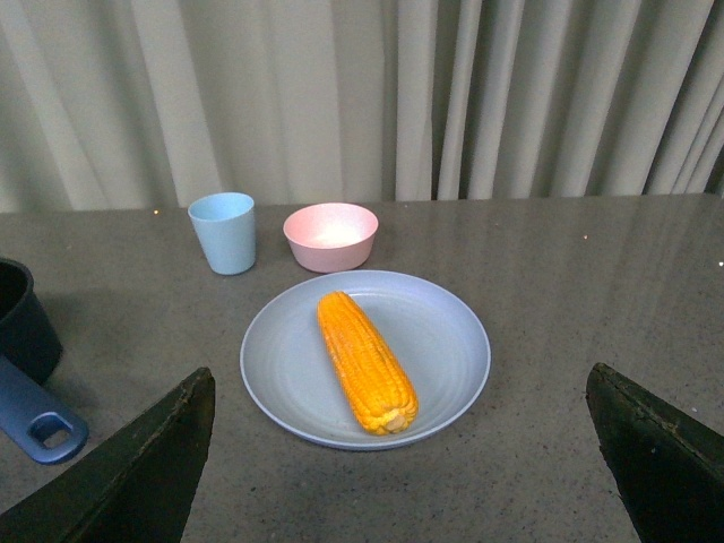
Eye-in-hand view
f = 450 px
- Which way does the pot handle travel if it's shoved outward, away from the photo's middle, left or right?
(1) left
(2) right
- 1
- If the pot handle had been mistakenly moved to exactly where the corn is, which way would it need to go back in the image, right or left?
(1) right
(2) left
- 2
